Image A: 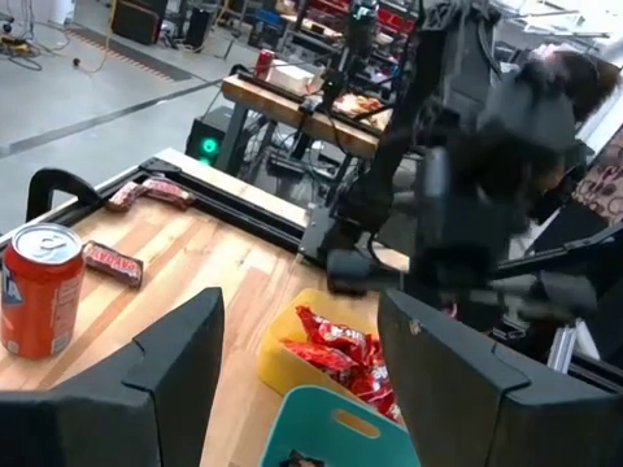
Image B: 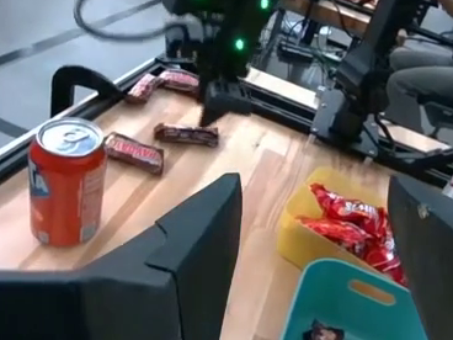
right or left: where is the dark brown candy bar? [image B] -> left
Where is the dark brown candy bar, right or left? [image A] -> left
